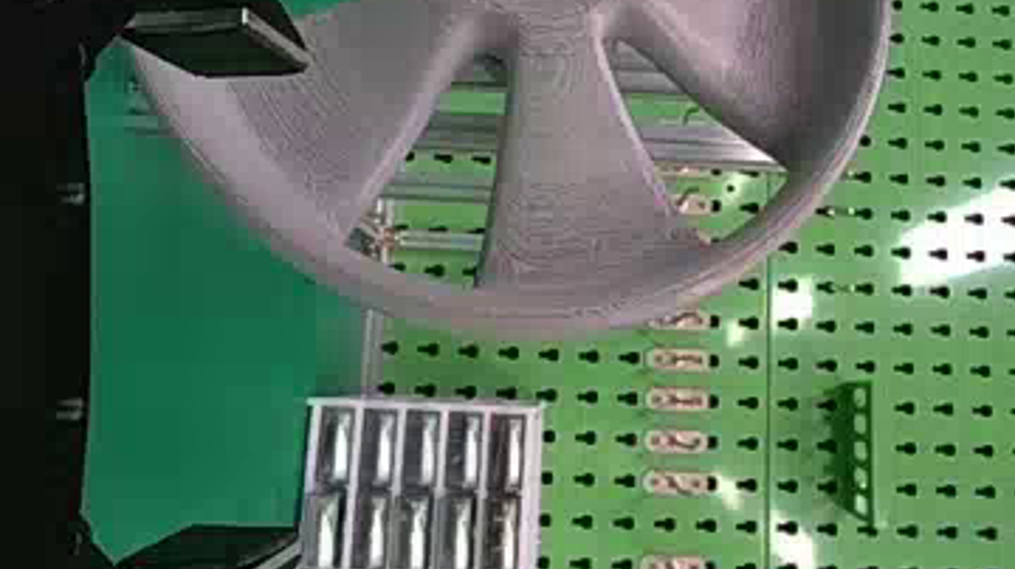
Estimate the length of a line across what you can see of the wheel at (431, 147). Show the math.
Physical size ~ 22.8 cm
Endpoints: (190, 147), (852, 147)
Size in the image = 852 - 190 = 662 px
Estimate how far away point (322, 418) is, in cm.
60.4
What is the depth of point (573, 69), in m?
0.227
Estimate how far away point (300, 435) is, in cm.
59.4
